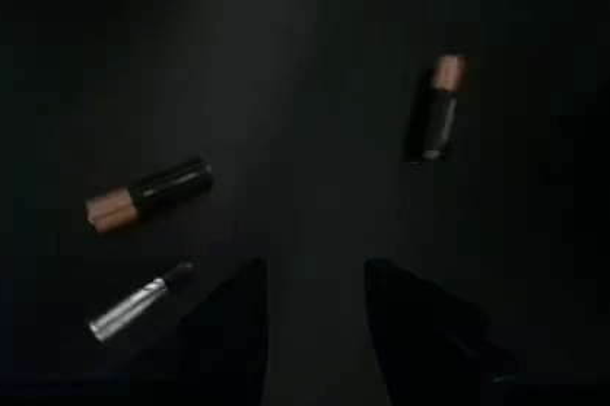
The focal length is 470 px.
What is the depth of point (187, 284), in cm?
19.4
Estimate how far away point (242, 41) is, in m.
0.21
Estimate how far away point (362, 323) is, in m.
0.21
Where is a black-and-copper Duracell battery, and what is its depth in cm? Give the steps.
Location: (437, 91)
Edges: (424, 159), (444, 56)
Size in the image = sqrt((444 - 424)^2 + (159 - 56)^2) = 105 px
Real size ≈ 5.0 cm
Distance = focal length * real size / size in the image = 470 * 5.0 / 105 = 22.4 cm
